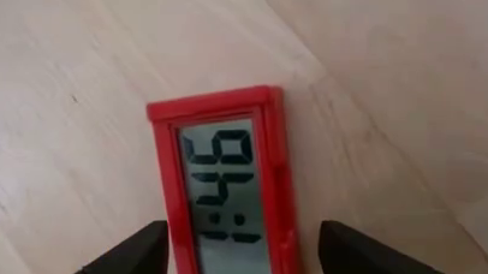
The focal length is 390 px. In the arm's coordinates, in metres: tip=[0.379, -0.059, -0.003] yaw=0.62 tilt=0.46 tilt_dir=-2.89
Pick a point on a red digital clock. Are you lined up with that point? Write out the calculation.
Red digital clock: at (227, 203)
Spot straight below the gripper: (251, 236)
Offset right in the image ~ -0.005 m
Offset up in the image ~ 0.010 m
Image right, in the arm's axes = (cos(yaw), sin(yaw)) = (cos(0.62), sin(0.62)) = (0.814, 0.581)
Image up, in the arm's axes = (-sin(yaw), cos(yaw)) = (-0.581, 0.814)
Move = offset right * image right + offset up * image up = -0.005 * (0.814, 0.581) + 0.010 * (-0.581, 0.814) = (-0.010, 0.005) m
Goal = tip + move = (0.379, -0.059) + (-0.010, 0.005) = (0.369, -0.054) m
Distance to move = sqrt((-0.010)**2 + 0.005**2) = 0.011 m
Lined up (within 0.02 m)? 0.011 < 0.02, so yes
